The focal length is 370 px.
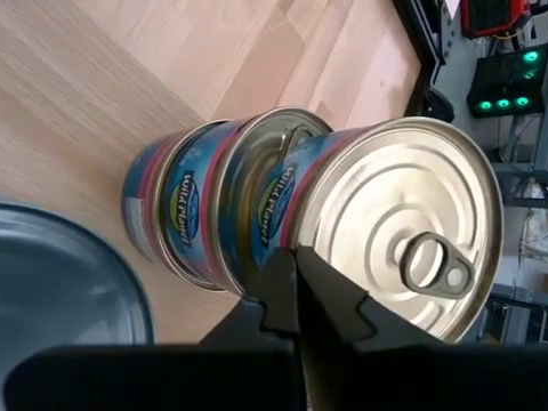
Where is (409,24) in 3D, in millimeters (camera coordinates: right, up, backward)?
(172, 231, -481)

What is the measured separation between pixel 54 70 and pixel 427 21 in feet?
1.59

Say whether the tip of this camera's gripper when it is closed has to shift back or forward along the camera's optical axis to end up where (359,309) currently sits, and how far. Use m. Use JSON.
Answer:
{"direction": "back", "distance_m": 0.040}

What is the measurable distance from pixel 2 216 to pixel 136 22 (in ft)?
0.49

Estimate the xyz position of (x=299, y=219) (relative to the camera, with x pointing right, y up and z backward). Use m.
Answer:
(0.007, -0.004, -0.109)

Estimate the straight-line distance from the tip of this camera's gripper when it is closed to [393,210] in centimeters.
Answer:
4.0

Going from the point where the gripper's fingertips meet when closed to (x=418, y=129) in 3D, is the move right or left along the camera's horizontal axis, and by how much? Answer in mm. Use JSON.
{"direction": "right", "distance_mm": 41}

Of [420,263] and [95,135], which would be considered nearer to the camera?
[420,263]

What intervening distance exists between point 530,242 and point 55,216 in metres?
4.30

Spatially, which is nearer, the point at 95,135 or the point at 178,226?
the point at 178,226

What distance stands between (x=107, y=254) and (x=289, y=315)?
0.15 metres

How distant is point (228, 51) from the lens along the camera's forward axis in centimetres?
28.6

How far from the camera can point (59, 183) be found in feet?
0.55

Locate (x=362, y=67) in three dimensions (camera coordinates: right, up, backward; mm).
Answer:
(99, 155, -422)

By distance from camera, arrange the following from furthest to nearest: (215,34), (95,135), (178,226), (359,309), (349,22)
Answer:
1. (349,22)
2. (215,34)
3. (95,135)
4. (178,226)
5. (359,309)

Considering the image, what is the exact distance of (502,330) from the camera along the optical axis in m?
2.51

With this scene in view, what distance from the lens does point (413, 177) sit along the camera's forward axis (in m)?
0.12

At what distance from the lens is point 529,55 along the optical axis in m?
3.21

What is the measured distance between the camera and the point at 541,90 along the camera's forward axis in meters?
3.06

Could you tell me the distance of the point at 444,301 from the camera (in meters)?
0.14

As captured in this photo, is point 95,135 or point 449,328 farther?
point 95,135

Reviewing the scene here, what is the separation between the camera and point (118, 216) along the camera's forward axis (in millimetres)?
189

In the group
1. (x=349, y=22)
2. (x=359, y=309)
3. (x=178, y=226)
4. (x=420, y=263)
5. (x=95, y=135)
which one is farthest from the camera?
(x=349, y=22)

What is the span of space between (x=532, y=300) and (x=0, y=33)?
9.802 feet

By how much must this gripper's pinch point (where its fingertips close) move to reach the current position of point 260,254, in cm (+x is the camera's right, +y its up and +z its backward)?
(-0.8, 0.2, -1.4)

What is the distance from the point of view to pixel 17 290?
0.15 meters

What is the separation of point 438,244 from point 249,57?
0.23 metres
